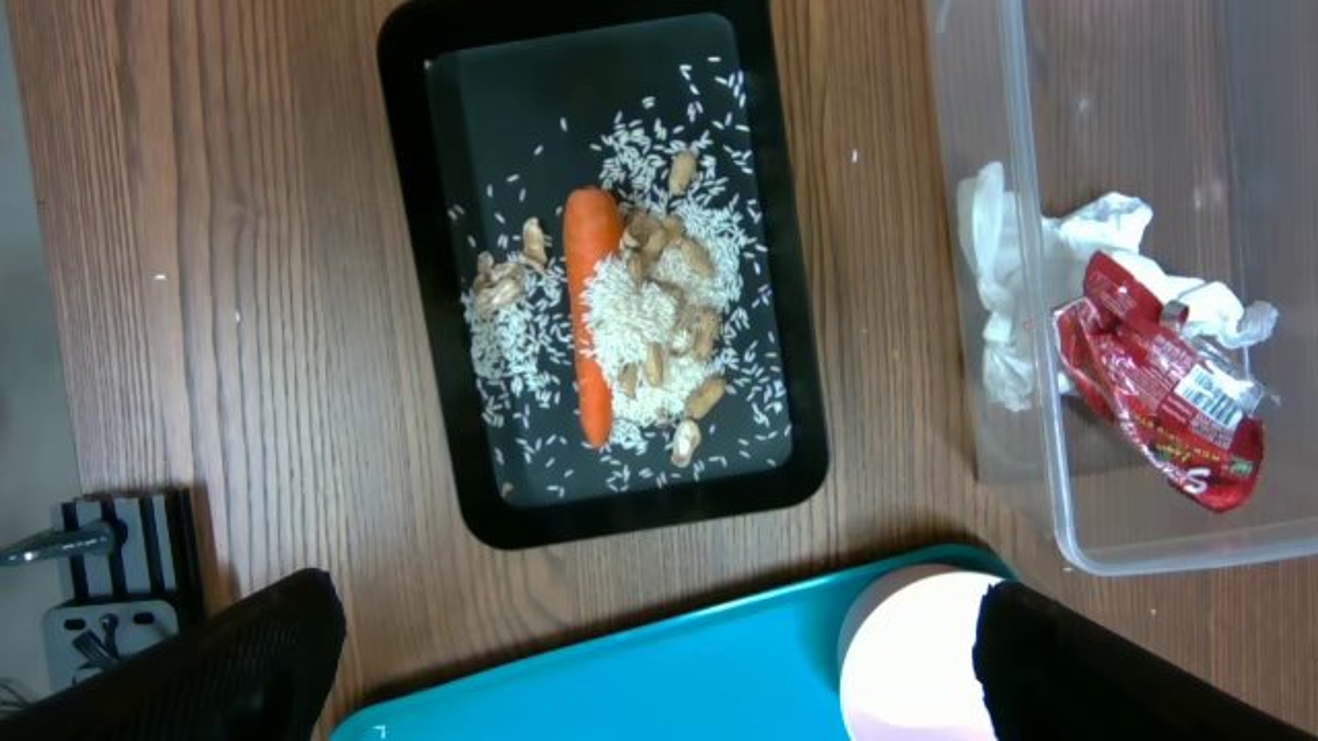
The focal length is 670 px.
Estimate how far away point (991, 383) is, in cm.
35.2
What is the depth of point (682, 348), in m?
0.354
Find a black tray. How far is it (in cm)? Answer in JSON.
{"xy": [478, 103], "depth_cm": 35.2}
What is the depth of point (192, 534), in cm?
36.8
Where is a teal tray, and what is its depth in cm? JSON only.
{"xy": [721, 672], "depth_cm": 38.5}
